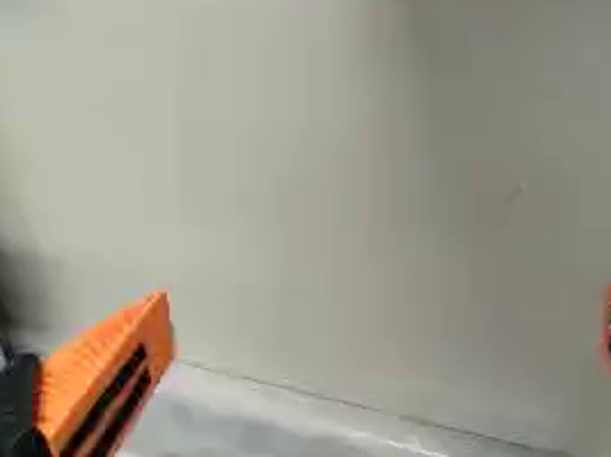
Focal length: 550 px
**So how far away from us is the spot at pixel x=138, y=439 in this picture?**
533 mm.

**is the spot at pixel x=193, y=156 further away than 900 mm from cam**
No.

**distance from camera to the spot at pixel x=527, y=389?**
377 mm or so.

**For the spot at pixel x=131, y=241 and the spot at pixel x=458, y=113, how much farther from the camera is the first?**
My estimate is 161 mm.

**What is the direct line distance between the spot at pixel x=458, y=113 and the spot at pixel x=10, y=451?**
Around 260 mm, point to point.

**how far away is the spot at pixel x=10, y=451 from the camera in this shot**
Depth: 115 mm.

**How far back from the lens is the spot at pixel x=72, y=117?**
Roughly 426 mm.

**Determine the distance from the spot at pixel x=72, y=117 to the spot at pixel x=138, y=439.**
roughly 292 mm

